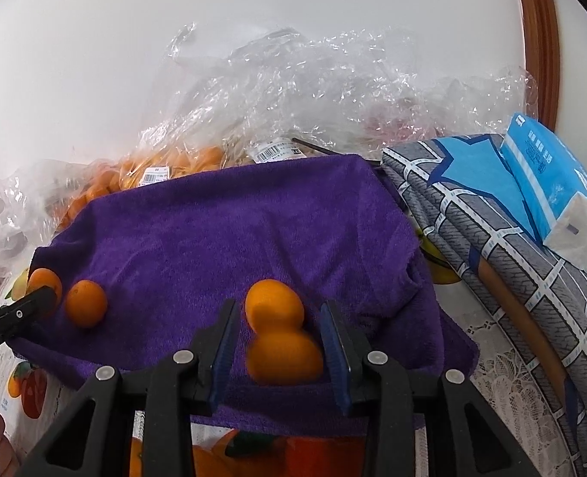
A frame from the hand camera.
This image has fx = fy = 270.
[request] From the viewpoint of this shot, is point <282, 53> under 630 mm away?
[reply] Yes.
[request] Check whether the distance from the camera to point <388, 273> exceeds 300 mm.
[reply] No.
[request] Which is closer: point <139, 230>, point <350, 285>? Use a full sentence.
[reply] The nearer to the camera, of point <139, 230> and point <350, 285>, is point <350, 285>.
